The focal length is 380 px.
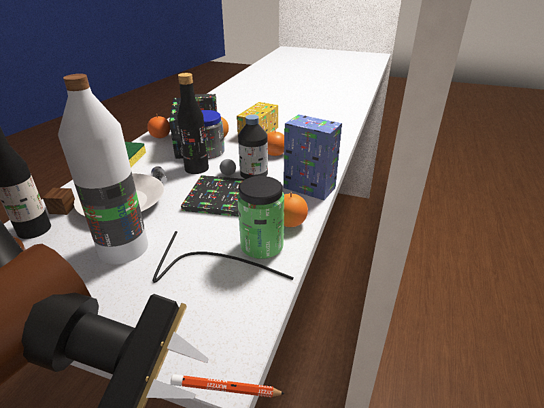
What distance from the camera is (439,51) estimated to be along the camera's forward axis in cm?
17.6

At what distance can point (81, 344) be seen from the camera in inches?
14.91

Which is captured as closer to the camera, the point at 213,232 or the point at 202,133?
the point at 213,232

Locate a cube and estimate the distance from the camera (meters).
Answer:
[59, 200], 0.777 meters

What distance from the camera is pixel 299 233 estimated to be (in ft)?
2.43

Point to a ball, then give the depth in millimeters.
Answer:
(228, 166), 905 millimeters

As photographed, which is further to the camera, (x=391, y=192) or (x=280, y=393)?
(x=280, y=393)

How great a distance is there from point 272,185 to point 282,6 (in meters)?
1.76

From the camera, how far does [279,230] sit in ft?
2.16

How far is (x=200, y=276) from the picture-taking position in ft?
2.11

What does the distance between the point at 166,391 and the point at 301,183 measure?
1.792 feet

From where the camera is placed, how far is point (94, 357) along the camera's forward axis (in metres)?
0.38

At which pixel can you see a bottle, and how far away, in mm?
(101, 174), 575 mm

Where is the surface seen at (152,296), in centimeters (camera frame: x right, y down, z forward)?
(-12.7, 9.8, 40.6)

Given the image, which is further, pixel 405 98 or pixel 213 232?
pixel 213 232

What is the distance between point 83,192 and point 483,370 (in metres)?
1.57

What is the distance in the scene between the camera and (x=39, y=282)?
1.265 feet

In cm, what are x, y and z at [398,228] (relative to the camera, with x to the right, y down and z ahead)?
(7.7, 1.5, 23.4)

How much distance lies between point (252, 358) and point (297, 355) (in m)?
1.10

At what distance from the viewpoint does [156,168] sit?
0.90m
